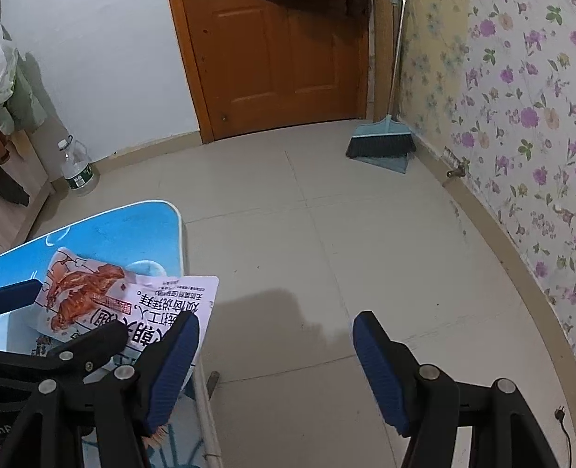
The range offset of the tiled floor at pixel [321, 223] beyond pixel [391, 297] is 22 cm.
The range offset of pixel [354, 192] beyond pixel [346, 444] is 56 cm.
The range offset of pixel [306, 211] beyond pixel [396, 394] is 96 cm.
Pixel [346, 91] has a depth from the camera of 138 cm.
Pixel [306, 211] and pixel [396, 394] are 97 cm apart.
